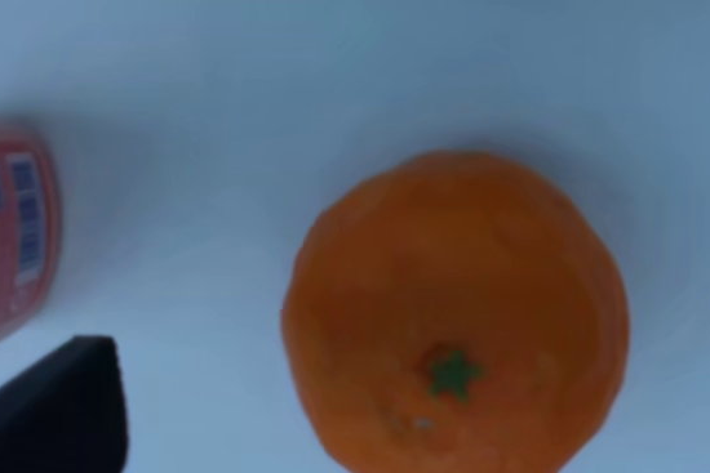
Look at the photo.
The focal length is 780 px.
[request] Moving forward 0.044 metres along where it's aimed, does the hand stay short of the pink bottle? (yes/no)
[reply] Yes.
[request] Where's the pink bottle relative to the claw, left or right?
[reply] Left.
